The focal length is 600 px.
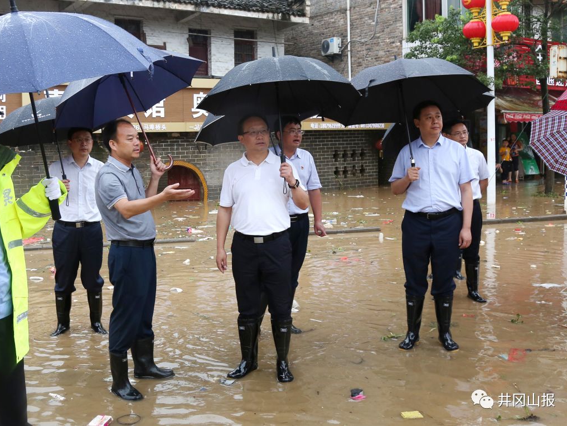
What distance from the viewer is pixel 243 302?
4438 mm

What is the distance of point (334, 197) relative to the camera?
18452 millimetres

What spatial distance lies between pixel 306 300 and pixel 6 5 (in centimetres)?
1373

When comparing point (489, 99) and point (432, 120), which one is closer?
point (432, 120)

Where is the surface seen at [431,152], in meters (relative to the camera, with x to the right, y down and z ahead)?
(1.23, -0.50, 4.94)

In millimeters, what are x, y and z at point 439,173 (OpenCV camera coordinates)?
(1280, -325, 4882)

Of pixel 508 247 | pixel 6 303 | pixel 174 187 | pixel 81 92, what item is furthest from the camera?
pixel 508 247

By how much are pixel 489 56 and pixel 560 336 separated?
11.6m

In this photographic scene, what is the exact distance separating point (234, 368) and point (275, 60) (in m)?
2.39

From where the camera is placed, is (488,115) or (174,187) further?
(488,115)

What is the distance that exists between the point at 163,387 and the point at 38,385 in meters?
0.94

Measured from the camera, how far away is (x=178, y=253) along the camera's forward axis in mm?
9509

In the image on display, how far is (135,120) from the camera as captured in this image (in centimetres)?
1613

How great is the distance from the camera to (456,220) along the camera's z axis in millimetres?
4855

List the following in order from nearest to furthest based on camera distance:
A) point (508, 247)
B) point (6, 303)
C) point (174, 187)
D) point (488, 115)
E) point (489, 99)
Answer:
point (6, 303), point (174, 187), point (489, 99), point (508, 247), point (488, 115)

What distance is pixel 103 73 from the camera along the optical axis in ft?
10.6

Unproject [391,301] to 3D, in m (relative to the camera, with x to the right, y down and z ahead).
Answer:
(1.17, 0.95, 6.46)

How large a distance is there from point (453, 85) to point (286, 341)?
8.72 ft

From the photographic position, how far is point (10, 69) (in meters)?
3.09

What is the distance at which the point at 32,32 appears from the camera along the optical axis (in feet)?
10.7

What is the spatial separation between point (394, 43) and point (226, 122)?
17.1m

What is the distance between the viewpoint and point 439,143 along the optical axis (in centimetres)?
494
